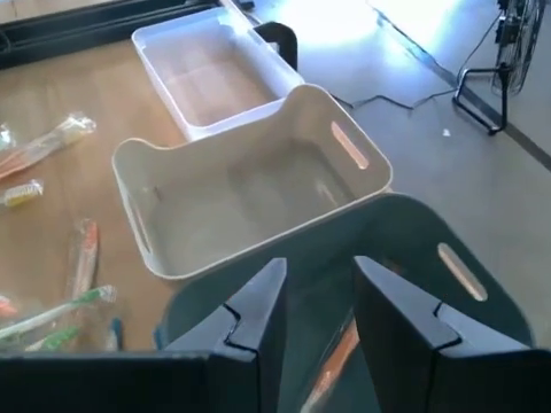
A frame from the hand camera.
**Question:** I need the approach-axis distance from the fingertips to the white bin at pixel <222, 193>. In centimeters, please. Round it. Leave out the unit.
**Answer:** 25

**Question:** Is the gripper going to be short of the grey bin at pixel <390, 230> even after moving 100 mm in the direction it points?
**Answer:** yes

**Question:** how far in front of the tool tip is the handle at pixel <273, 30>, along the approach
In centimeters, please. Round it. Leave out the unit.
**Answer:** 43

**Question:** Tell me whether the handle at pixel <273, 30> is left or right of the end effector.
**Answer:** left

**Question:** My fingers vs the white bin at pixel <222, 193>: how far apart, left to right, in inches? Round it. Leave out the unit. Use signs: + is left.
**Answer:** 3

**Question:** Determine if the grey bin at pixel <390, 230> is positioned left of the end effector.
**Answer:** no

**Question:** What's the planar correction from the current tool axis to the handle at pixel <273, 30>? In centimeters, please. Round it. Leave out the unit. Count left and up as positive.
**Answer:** 3, 10

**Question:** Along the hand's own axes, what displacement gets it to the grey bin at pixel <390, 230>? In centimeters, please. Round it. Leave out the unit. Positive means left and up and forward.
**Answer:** -7, -7, 18

